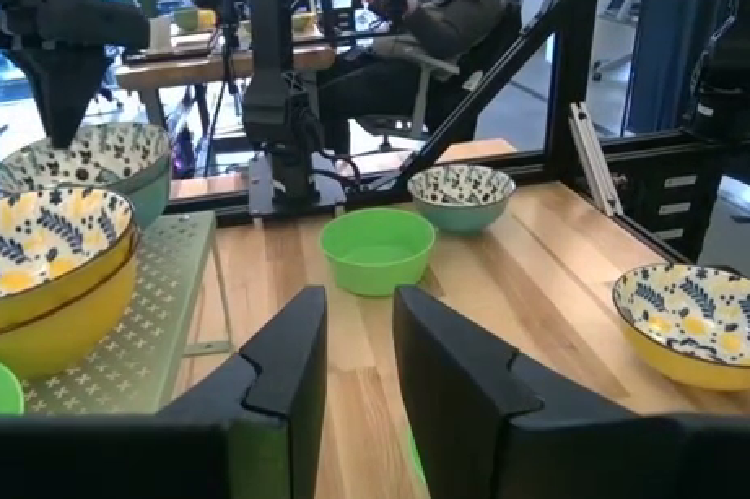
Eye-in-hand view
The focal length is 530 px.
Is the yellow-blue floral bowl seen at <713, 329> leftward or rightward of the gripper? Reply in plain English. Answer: Compared with the jaws, the yellow-blue floral bowl seen at <713, 329> is off to the right.
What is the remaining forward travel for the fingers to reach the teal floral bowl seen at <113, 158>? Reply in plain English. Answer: The forward distance from the fingertips along the gripper's axis to the teal floral bowl seen at <113, 158> is 0.306 m.
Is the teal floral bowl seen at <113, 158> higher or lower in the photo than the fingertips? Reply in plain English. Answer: In the photo, the teal floral bowl seen at <113, 158> appears higher than the fingertips.
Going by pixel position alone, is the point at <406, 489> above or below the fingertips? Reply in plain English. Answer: In the 2D image, the point at <406, 489> is below the fingertips.
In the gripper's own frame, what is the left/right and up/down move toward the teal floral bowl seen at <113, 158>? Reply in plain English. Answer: In the tool frame, pointing the fingers straight at the teal floral bowl seen at <113, 158> calls for a shift of 0.168 m left and 0.039 m down.
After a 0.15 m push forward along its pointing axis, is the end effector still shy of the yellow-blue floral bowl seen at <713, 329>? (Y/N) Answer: Y
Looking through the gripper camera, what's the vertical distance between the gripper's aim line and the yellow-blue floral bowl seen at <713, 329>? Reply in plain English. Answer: To line the gripper up with the yellow-blue floral bowl seen at <713, 329> in its own frame, it must move 0.166 m down.
